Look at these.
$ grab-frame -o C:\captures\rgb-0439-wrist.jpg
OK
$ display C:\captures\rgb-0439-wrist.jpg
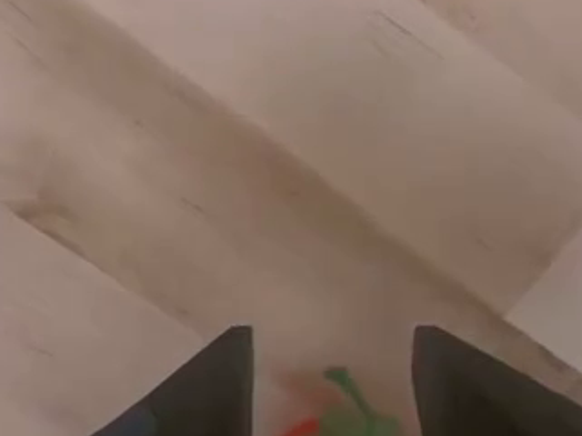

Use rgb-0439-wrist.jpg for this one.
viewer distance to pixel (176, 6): 13 cm
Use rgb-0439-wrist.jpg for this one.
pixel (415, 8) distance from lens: 13 cm
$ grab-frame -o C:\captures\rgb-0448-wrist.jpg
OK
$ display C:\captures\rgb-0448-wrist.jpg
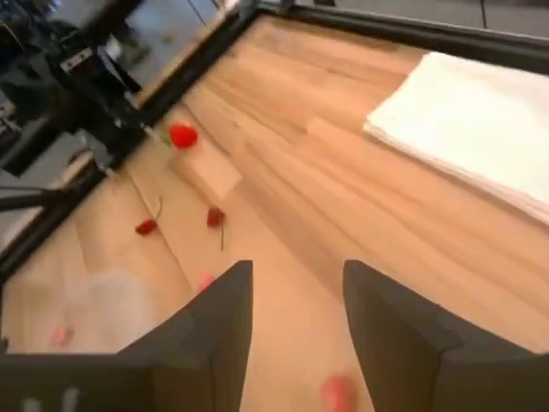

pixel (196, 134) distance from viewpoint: 59 cm
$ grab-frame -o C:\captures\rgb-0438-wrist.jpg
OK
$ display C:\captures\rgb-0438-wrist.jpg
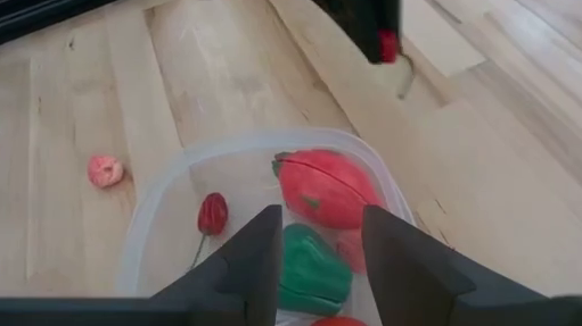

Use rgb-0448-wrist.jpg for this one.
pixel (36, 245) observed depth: 69 cm
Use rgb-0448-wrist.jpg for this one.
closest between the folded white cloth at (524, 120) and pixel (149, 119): The folded white cloth at (524, 120)
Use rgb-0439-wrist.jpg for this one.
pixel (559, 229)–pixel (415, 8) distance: 6 cm
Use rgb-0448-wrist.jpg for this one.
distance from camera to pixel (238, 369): 8 cm
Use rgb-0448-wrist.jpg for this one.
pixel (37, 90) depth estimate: 44 cm
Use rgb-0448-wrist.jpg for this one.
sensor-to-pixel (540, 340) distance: 24 cm
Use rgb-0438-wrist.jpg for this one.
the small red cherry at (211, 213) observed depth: 25 cm
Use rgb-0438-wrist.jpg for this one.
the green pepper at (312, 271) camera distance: 20 cm
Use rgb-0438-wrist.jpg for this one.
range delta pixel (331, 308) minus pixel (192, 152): -11 cm
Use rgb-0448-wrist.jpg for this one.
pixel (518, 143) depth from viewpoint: 30 cm
